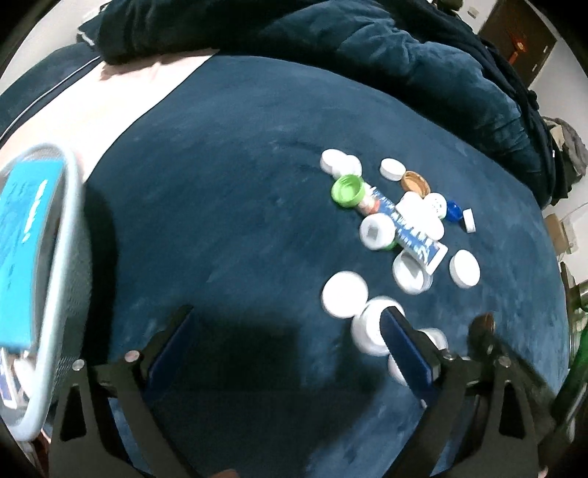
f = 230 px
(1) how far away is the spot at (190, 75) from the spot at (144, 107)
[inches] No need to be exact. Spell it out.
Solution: five inches
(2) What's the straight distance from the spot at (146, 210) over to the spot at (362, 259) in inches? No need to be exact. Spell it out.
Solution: eight inches
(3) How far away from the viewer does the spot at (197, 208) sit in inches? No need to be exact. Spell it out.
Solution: seven inches
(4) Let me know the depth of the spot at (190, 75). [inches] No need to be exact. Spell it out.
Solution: twelve inches
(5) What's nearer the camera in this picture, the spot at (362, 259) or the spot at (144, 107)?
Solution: the spot at (362, 259)
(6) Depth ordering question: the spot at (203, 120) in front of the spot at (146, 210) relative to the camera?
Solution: no
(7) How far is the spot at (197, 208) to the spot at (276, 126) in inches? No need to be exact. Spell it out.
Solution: six inches
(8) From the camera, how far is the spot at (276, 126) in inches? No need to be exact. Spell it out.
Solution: ten inches
